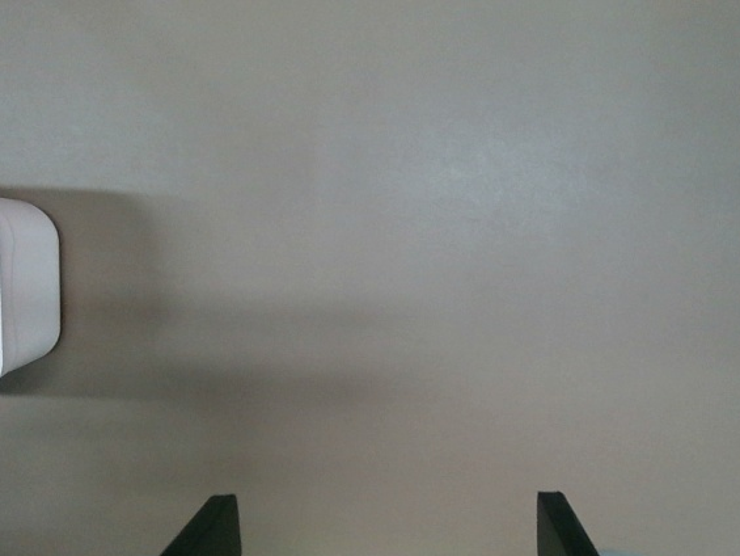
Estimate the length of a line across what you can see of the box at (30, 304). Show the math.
Actual size ≈ 18.4 cm
Edges: (30, 203), (30, 362)
Size in the image = 362 − 203 = 159 px
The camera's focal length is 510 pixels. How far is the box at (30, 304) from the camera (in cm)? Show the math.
Depth = focal length × actual size ÷ size in the image = 510 × 18.4 ÷ 159 = 59.0 cm
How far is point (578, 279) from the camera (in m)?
0.644
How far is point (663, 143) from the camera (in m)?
0.617
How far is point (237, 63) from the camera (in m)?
0.594
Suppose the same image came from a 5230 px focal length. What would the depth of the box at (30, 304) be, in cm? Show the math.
Depth = focal length × actual size ÷ size in the image = 5230 × 18.4 ÷ 159 = 605.2 cm
